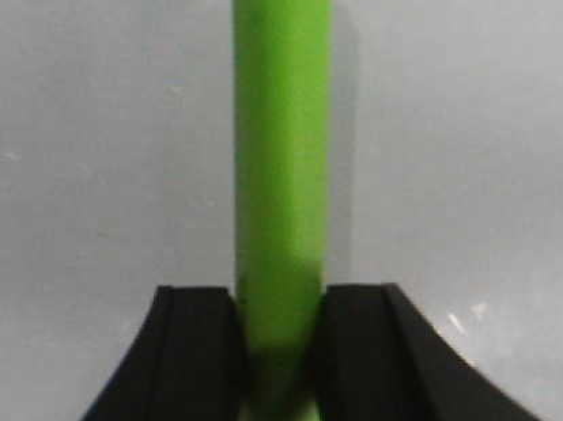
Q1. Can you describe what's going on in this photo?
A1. A bright green, rod-like object runs from the top of the view down between two dark gripper fingers at the bottom. Behind it is a plain grey surface with a few faint pale marks. The picture is rather blurry.

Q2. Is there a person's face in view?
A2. No, there isn't.

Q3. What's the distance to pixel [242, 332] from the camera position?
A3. approx. 11 cm

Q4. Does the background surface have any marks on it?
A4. Yes, it has a few faint, pale specks and small bright spots.

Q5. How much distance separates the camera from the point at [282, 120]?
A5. approx. 9 cm

